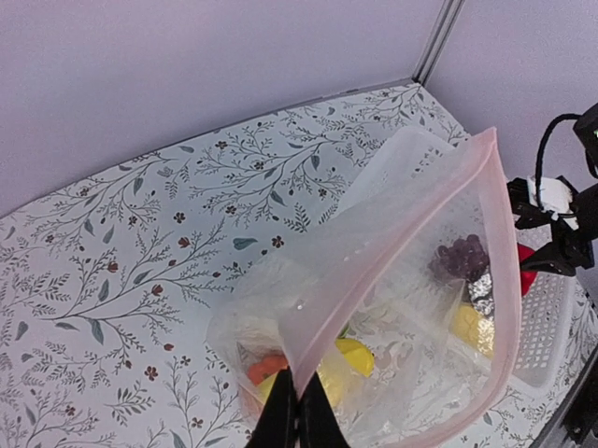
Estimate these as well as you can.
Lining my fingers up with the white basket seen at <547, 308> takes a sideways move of 35.7 centimeters to the right.
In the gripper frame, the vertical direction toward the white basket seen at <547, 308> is down.
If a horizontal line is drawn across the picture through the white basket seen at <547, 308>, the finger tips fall below it.
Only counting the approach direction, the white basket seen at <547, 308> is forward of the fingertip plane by 19.7 centimeters.
